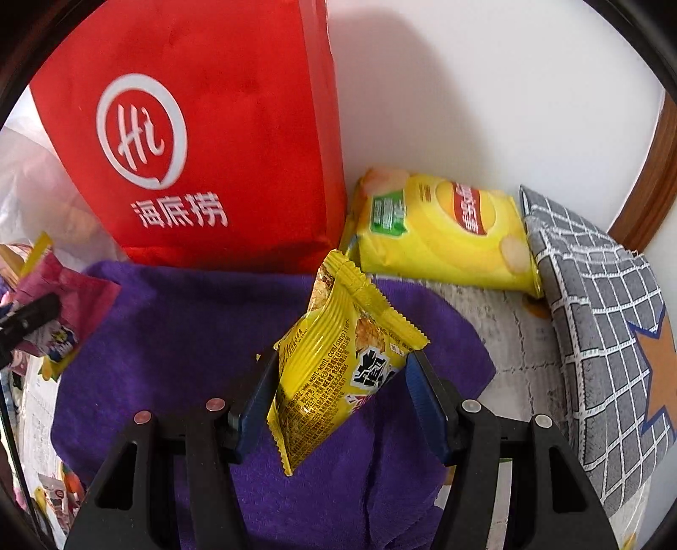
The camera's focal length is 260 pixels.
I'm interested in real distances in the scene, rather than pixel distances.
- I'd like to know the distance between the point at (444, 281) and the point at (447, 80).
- 18.5 cm.
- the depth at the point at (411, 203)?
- 19.5 cm.
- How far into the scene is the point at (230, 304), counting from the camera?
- 19.7 cm.
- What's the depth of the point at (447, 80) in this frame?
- 16.5 cm.
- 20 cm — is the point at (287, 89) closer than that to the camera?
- Yes.
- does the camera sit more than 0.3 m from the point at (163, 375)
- No.
